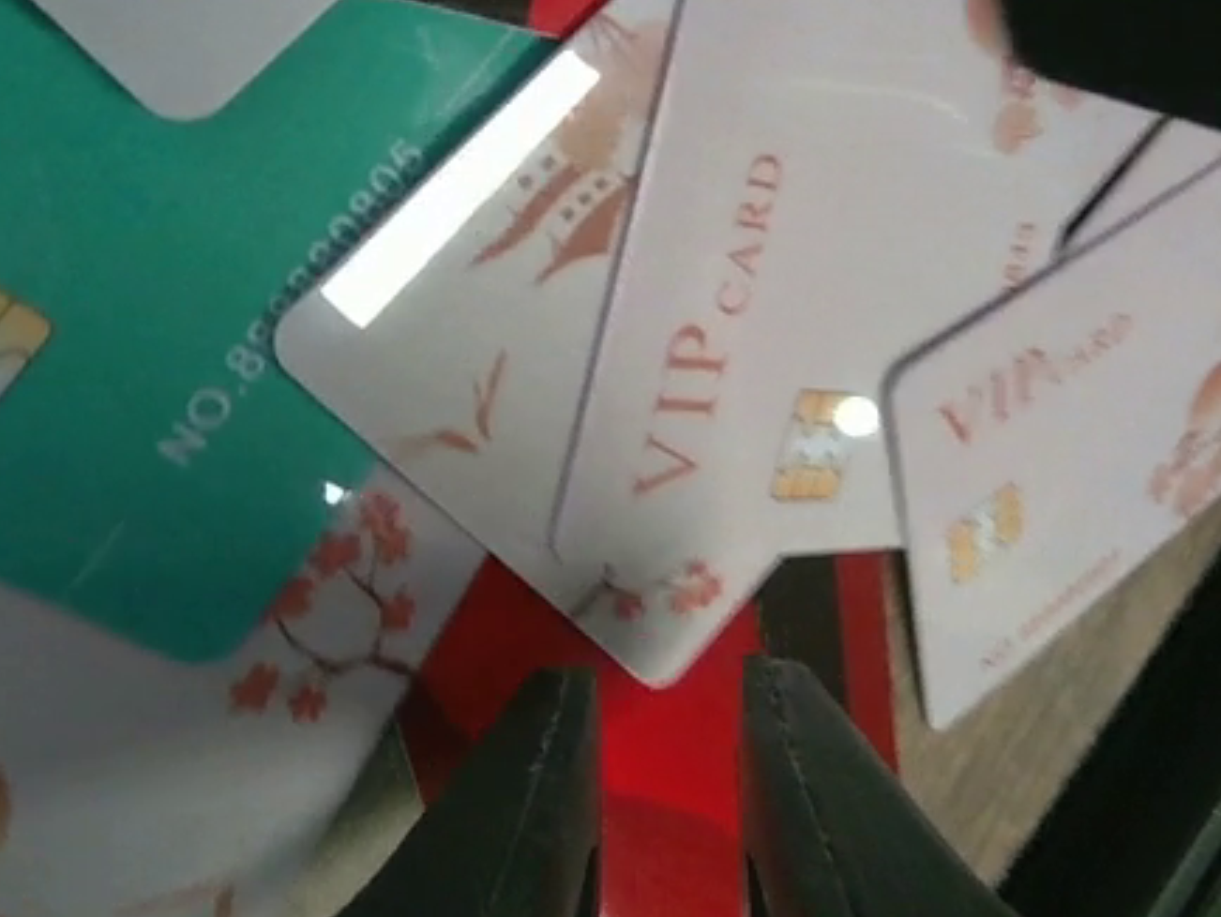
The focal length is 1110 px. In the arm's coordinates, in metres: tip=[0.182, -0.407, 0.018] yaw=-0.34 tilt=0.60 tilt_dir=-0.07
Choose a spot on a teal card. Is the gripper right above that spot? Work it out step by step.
Teal card: pixel (23, 277)
Going straight down, the gripper lands at: (618, 680)
Offset right in the image ≈ -0.042 m
Offset up in the image ≈ 0.044 m
Image right, in the arm's axes = (cos(yaw), sin(yaw)) = (cos(-0.34), sin(-0.34)) = (0.943, -0.333)
Image up, in the arm's axes = (-sin(yaw), cos(yaw)) = (0.333, 0.943)
Move = offset right × image right + offset up × image up = -0.042 × (0.943, -0.333) + 0.044 × (0.333, 0.943) = (-0.025, 0.055) m
Goal = tip + move = (0.182, -0.407) + (-0.025, 0.055) = (0.157, -0.352) m
Length of the move = √((-0.025)² + 0.055²) = 0.060 m
Lined up (within 0.02 m)? 0.060 ≥ 0.02, so no
